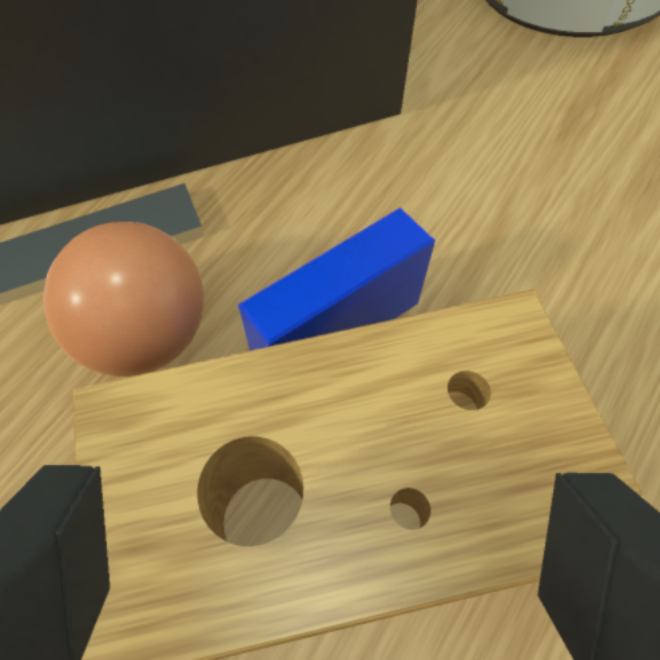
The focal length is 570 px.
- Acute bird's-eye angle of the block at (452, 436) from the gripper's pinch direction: 13 deg
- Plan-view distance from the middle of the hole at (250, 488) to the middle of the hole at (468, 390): 51 mm
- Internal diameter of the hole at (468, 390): 9 mm
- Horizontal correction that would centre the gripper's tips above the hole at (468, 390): 45 mm
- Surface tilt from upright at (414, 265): 0 deg
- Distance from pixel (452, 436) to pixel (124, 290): 81 mm
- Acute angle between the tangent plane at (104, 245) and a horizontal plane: 9 deg
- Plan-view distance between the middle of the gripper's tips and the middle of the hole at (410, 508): 19 mm
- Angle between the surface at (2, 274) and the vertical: 90 deg
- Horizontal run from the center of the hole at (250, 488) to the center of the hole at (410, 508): 32 mm
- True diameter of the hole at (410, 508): 8 mm
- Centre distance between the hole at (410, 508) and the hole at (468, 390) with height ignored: 29 mm
